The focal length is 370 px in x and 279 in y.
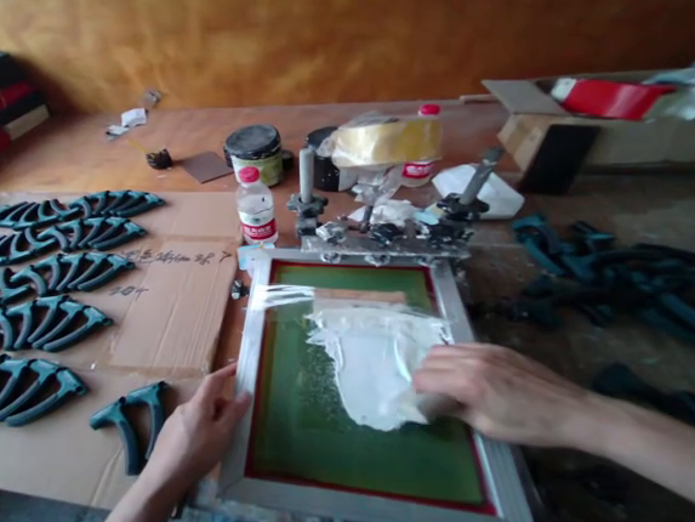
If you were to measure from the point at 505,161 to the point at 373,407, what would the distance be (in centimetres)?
84.0

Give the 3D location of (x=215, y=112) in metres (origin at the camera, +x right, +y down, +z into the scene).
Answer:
(-0.438, -0.672, 1.139)

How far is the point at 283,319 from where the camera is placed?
0.494m

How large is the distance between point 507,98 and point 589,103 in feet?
0.434

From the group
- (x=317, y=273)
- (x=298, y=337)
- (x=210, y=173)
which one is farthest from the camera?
(x=210, y=173)

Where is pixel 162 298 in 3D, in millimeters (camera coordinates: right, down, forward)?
(-314, 92, 599)

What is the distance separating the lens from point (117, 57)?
92.6 cm

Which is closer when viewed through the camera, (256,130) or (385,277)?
(385,277)

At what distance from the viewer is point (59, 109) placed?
110.9 cm

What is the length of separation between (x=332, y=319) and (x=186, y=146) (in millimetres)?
824

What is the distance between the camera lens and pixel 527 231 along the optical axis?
0.775m

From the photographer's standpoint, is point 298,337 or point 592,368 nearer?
point 298,337

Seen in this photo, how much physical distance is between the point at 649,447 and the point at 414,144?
0.322 meters

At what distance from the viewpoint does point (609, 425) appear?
0.321 meters

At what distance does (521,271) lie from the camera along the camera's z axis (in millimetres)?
720

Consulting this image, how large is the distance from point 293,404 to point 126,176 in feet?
2.665

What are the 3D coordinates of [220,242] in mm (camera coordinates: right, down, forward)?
(-247, -44, 701)

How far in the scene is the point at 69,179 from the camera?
0.807m

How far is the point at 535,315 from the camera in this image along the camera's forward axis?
0.647 meters

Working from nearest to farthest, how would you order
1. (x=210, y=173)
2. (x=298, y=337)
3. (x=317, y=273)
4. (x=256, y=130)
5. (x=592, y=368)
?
1. (x=298, y=337)
2. (x=317, y=273)
3. (x=592, y=368)
4. (x=256, y=130)
5. (x=210, y=173)

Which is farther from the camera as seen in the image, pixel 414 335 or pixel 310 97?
pixel 310 97

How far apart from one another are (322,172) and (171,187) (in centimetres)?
37.5

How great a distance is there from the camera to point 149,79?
1.011 m
